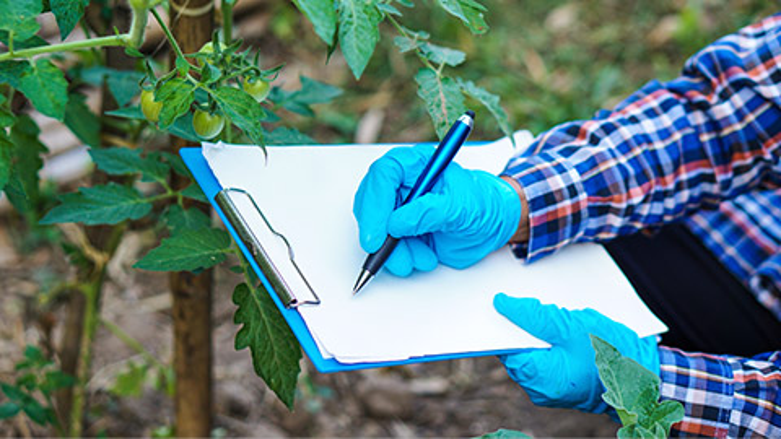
### Tell me the distance from the camera to the clipboard seen at [389, 301]. [centimetres] Round it. Leave out the unit.
76

### How much more depth does the spot at pixel [637, 244] have than the metal clip on clipboard seen at [261, 244] (centimetres)? Round it. Leave out the unit.
23

### Where along the depth axis is the pen seen at [420, 191], counting from the camera (centimetres)? Round it. Leave out the unit.
78

### How far from the camera would you say the spot at pixel [318, 210] is (centimetres)? Round it. Leave out the unit.
79

### which is deeper the spot at pixel [765, 293] or the spot at pixel [391, 345]
spot at pixel [765, 293]

